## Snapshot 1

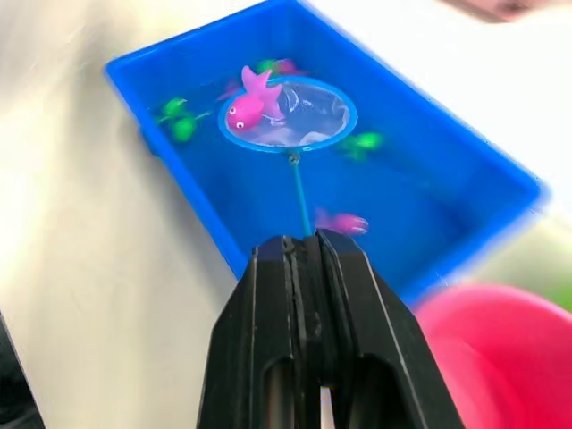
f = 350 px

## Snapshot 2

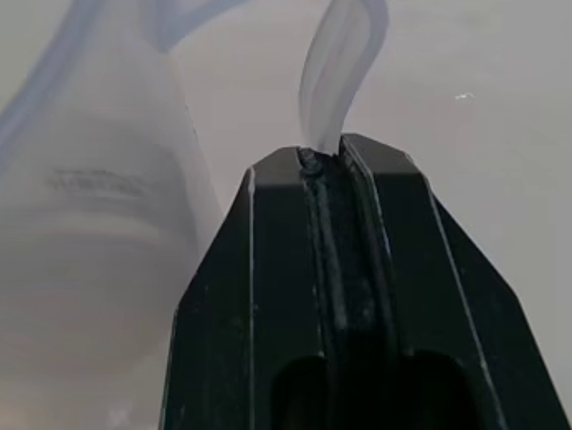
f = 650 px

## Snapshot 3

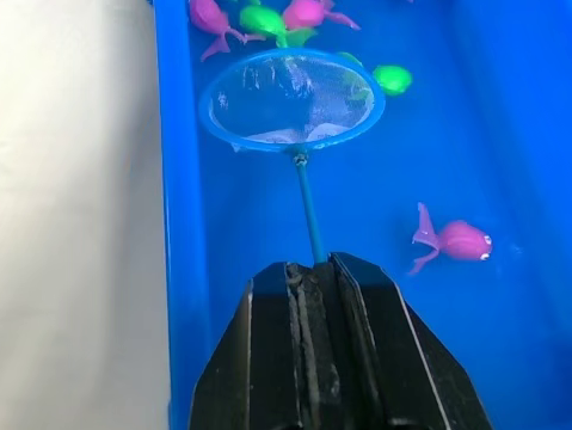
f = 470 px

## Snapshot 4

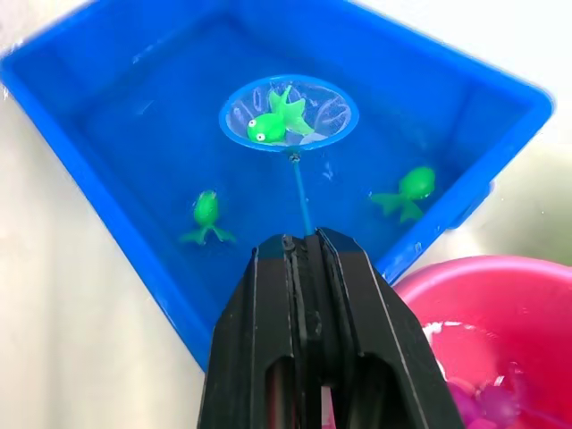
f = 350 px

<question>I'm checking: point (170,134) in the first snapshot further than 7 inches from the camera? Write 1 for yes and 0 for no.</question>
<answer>1</answer>
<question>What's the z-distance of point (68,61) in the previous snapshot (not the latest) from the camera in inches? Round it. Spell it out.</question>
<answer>Ten inches</answer>
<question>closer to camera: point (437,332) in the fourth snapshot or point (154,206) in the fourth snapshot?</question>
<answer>Point (437,332) in the fourth snapshot</answer>
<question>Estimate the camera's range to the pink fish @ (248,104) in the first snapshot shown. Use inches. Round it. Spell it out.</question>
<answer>Eight inches</answer>
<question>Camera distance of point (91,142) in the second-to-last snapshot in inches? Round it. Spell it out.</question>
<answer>Nine inches</answer>
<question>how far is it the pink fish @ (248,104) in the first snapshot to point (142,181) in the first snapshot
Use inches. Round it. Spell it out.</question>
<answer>Six inches</answer>
